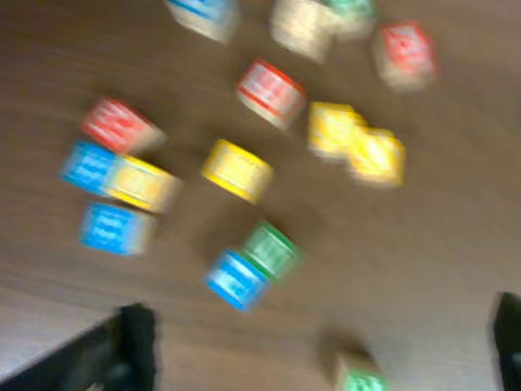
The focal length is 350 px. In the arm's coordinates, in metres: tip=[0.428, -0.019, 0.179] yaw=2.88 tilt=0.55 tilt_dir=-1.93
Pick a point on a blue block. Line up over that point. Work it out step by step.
Blue block: at (237, 280)
Going straight down, the gripper lands at: (296, 260)
Offset right in the picture ≈ -0.042 m
Offset up in the picture ≈ -0.012 m
Picture right, in the arm's axes = (cos(yaw), sin(yaw)) = (cos(2.88), sin(2.88)) = (-0.966, 0.259)
Picture up, in the arm's axes = (-sin(yaw), cos(yaw)) = (-0.259, -0.966)
Move = offset right × picture right + offset up × picture up = -0.042 × (-0.966, 0.259) + (-0.012) × (-0.259, -0.966) = (0.044, 0.001) m
New position = tip + move = (0.428, -0.019) + (0.044, 0.001) = (0.472, -0.018) m
Distance to move = √(0.044² + 0.001²) = 0.044 m
Lined up before moving (within 0.02 m)? 0.044 ≥ 0.02, so no
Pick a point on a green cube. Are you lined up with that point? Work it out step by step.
Green cube: at (270, 250)
Going straight down, the gripper lands at: (296, 260)
Offset right in the picture ≈ -0.019 m
Offset up in the picture ≈ 0.009 m
Picture right, in the arm's axes = (cos(yaw), sin(yaw)) = (cos(2.88), sin(2.88)) = (-0.966, 0.259)
Picture up, in the arm's axes = (-sin(yaw), cos(yaw)) = (-0.259, -0.966)
Move = offset right × picture right + offset up × picture up = -0.019 × (-0.966, 0.259) + 0.009 × (-0.259, -0.966) = (0.016, -0.014) m
New position = tip + move = (0.428, -0.019) + (0.016, -0.014) = (0.444, -0.033) m
Distance to move = √(0.016² + (-0.014)²) = 0.021 m
Lined up (within 0.02 m)? 0.021 ≥ 0.02, so no
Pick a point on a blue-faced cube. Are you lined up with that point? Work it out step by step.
Blue-faced cube: at (118, 228)
Going straight down, the gripper lands at: (296, 260)
Offset right in the picture ≈ -0.125 m
Offset up in the picture ≈ 0.023 m
Picture right, in the arm's axes = (cos(yaw), sin(yaw)) = (cos(2.88), sin(2.88)) = (-0.966, 0.259)
Picture up, in the arm's axes = (-sin(yaw), cos(yaw)) = (-0.259, -0.966)
Move = offset right × picture right + offset up × picture up = -0.125 × (-0.966, 0.259) + 0.023 × (-0.259, -0.966) = (0.115, -0.055) m
New position = tip + move = (0.428, -0.019) + (0.115, -0.055) = (0.543, -0.074) m
Distance to move = √(0.115² + (-0.055)²) = 0.127 m
Lined up (within 0.02 m)? 0.127 ≥ 0.02, so no
